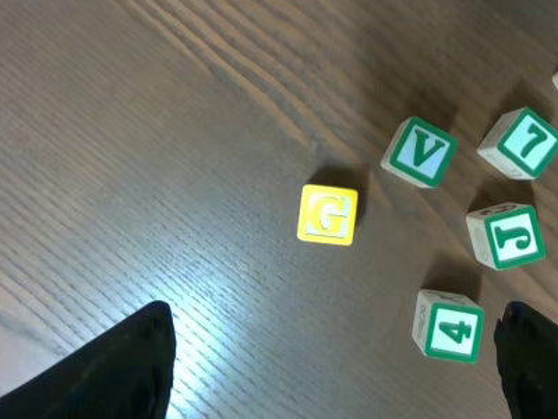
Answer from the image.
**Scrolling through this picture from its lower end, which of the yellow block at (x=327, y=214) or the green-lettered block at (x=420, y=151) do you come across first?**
the yellow block

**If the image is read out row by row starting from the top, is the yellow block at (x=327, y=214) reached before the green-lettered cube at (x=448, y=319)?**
yes

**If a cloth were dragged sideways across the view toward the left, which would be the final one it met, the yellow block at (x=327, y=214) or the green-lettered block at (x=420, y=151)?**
the yellow block

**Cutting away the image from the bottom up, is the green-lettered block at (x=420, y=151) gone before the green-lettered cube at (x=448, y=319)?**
no

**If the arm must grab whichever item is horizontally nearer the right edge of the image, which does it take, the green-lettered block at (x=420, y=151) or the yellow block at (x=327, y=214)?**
the green-lettered block

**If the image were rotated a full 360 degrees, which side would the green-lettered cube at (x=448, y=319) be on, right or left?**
right

